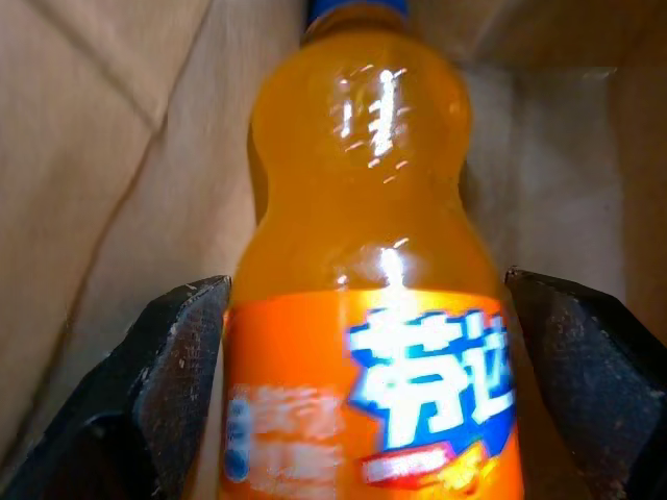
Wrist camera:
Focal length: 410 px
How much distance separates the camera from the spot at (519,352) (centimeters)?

9.9 centimeters, roughly.

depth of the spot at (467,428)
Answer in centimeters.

That's 7.1 centimeters.

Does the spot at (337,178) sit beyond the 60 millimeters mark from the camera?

yep

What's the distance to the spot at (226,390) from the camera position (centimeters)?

The camera is 8.7 centimeters from the spot at (226,390).

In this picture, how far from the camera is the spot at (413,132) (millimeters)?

It's roughly 94 millimeters from the lens.

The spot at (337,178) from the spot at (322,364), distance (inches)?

The distance is about 1.6 inches.

